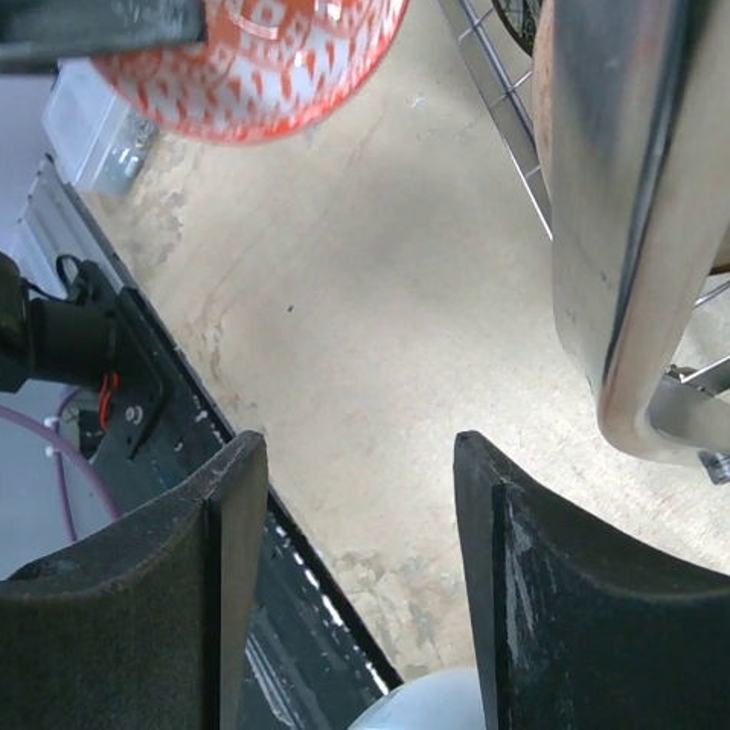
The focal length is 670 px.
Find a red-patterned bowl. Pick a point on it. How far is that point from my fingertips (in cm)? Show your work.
Where the fingertips would meet: pixel (360, 443), depth ~ 15.0 cm
Red-patterned bowl: pixel (240, 89), depth ~ 21.2 cm
Forward = object depth - fingertip depth = 21.2 - 15.0 = 6.2 cm
Right of the fingertips ~ -3.9 cm
Down from the fingertips ~ -10.7 cm
Total distance = sqrt(forward**2 + right**2 + down**2) = sqrt(6.2**2 + (-3.9)**2 + (-10.7)**2) = 13.0 cm
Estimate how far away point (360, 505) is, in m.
0.342
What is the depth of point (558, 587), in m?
0.069
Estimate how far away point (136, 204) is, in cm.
55.6
